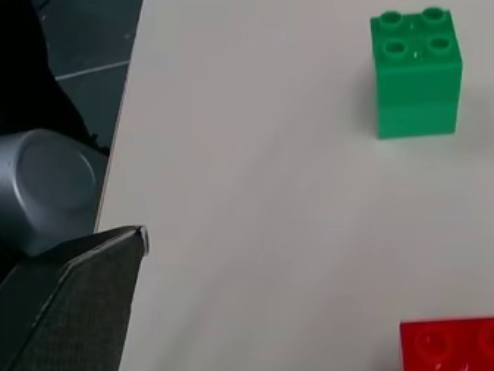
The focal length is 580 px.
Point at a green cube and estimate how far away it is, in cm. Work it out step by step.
Location: (417, 53)
Endpoints: (414, 13), (423, 134)
Apparent size = √((423 - 414)² + (134 - 13)²) = 121 px
Actual size ≈ 4.4 cm
Distance from the camera = focal length · actual size / apparent size = 580 · 4.4 / 121 = 21.1 cm
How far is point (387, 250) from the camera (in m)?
0.200
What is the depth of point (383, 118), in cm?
21.4
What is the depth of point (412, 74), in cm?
19.7
